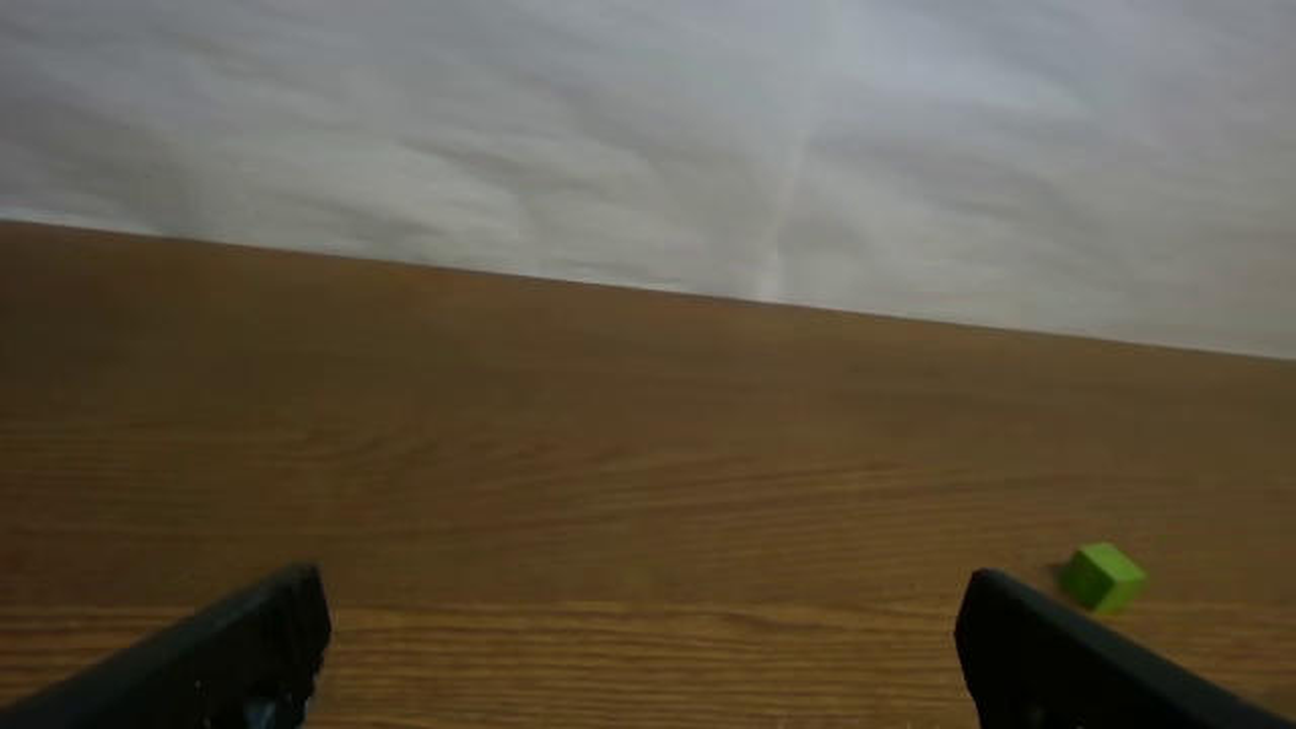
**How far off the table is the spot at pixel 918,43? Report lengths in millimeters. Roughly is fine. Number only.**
259

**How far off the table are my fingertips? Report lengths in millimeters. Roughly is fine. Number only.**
176

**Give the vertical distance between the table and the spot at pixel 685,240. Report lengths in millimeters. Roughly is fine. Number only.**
53

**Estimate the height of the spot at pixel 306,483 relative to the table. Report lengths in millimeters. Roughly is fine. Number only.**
0

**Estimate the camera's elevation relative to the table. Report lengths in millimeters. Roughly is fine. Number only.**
254

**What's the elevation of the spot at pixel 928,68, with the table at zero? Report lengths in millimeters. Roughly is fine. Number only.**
241

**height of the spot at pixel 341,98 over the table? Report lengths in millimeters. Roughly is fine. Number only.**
136

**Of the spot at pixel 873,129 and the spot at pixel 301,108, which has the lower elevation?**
spot at pixel 301,108

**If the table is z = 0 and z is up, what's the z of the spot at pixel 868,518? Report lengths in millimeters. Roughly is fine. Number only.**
0

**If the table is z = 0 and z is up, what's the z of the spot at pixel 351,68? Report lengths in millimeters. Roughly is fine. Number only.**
160

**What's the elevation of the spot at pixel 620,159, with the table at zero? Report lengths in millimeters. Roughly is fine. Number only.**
120

